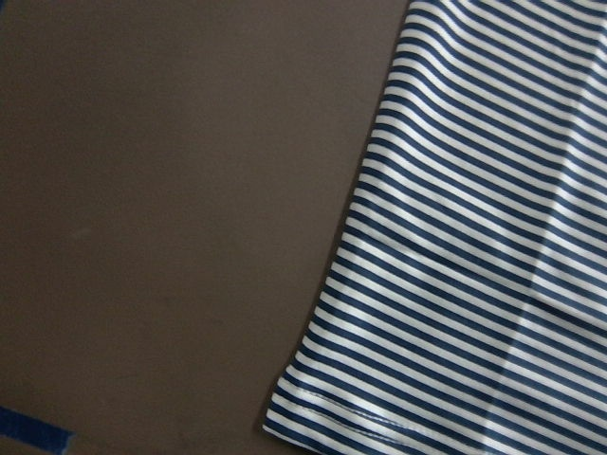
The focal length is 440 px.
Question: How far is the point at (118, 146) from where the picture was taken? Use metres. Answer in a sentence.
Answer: The camera sees the point at (118, 146) at a depth of 0.181 metres.

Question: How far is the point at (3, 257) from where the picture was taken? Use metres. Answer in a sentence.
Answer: The camera sees the point at (3, 257) at a depth of 0.176 metres.

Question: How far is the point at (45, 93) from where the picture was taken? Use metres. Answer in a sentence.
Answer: The camera sees the point at (45, 93) at a depth of 0.180 metres.

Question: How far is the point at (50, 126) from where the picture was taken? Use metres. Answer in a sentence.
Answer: The camera sees the point at (50, 126) at a depth of 0.179 metres.

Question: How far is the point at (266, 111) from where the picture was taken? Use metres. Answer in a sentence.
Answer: The camera sees the point at (266, 111) at a depth of 0.184 metres.

